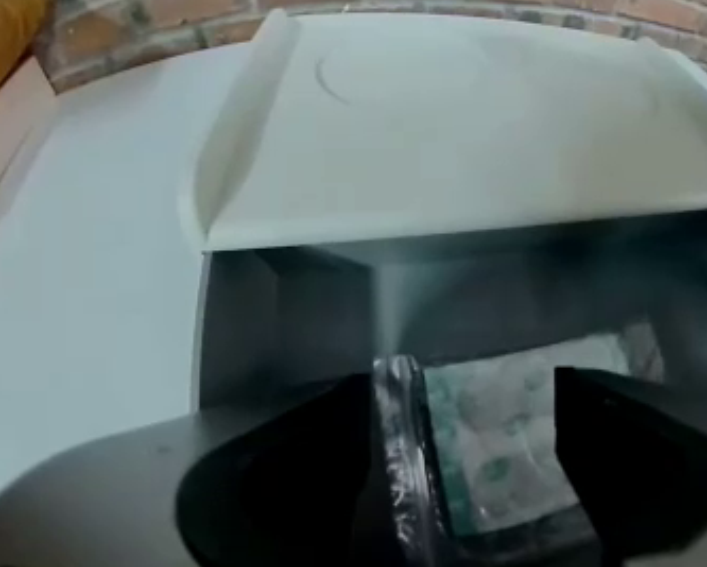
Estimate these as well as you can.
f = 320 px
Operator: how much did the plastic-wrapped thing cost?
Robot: i can't tell its price from a photo.
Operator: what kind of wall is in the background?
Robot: it's a brick wall.
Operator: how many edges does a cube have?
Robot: a cube has 12 edges.
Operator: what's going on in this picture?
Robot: a gripper with two dark fingers is reaching into a dark open container with a pale lid, where there's a clear plastic-wrapped package with a white and green pattern.
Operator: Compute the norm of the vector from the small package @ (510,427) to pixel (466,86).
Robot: 14.4 cm
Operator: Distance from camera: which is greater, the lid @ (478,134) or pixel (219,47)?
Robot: pixel (219,47)
